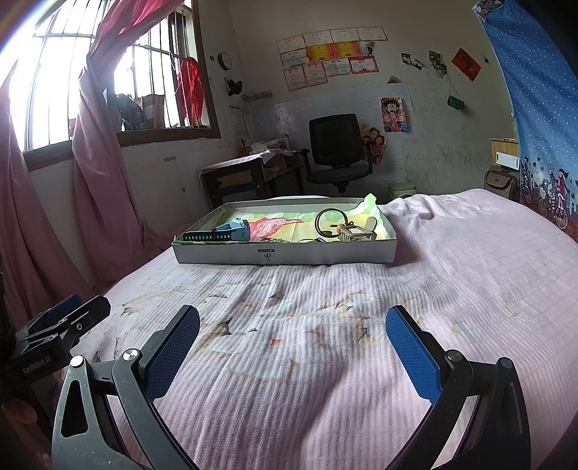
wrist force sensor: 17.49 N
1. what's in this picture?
a room with a big surface covered in a pale, wrinkled cloth, a tray with some items on it, an office chair by the back wall and a window with pink curtains on the left.
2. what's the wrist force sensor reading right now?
the wrist force sensor reads 17.49 N.
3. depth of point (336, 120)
Around 174.8 cm.
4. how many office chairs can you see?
just one
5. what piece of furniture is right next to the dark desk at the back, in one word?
chair
